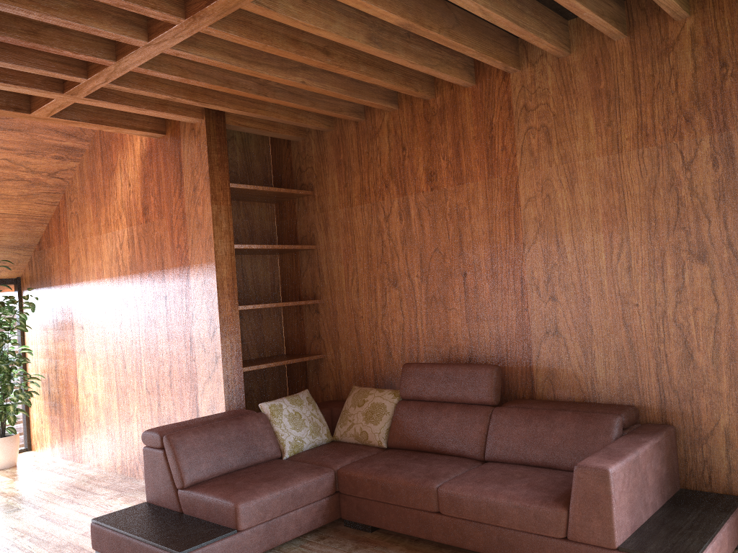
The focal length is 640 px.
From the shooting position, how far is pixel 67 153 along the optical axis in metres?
4.79

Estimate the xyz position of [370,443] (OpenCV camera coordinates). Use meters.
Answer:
(-0.05, 0.92, 3.60)

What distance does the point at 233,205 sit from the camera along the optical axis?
4.45m

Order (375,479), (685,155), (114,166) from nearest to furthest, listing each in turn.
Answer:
(685,155)
(375,479)
(114,166)

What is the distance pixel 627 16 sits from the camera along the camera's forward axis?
3.01 meters

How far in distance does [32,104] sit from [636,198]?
3178 millimetres

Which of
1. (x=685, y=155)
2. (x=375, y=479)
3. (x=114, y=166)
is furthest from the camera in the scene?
(x=114, y=166)

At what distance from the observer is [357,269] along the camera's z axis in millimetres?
4200

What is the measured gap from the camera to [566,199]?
10.6 feet

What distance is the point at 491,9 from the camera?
2619 millimetres

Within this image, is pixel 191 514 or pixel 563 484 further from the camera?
pixel 191 514

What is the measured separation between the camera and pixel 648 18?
2946mm

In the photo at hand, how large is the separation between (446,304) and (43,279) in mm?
3665

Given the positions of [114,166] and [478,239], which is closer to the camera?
[478,239]

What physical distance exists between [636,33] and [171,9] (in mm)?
2071

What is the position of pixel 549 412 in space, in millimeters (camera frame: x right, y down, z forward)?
(809, 632, 3040)

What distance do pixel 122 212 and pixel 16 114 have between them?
1125 mm

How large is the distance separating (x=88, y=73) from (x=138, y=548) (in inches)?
86.2

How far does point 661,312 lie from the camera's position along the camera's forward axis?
2.95m

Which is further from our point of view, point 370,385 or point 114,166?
point 114,166

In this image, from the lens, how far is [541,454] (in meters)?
2.95

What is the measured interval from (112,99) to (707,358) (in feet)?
10.6

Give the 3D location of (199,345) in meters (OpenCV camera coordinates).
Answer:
(-1.10, 0.40, 3.93)
